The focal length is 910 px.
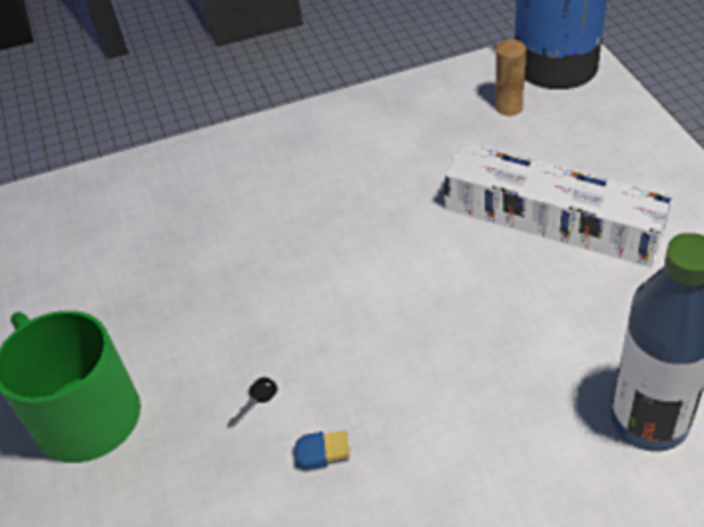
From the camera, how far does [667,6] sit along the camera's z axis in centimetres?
243.5

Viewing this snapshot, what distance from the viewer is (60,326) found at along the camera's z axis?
0.667m

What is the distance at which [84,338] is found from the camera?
2.221 feet

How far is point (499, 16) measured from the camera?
2471 millimetres

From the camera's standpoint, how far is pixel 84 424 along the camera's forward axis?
63.9 cm

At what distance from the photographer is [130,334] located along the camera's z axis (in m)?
0.739

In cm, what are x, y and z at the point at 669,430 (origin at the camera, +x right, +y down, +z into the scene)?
(21.3, 11.2, 59.5)

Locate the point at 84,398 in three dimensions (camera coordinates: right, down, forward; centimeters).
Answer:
(-17.0, 8.6, 62.3)

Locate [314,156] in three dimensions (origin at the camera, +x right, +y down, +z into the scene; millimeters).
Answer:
(-33, -100, 854)

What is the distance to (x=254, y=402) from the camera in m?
0.681

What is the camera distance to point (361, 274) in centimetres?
75.4

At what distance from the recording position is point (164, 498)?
64.3cm
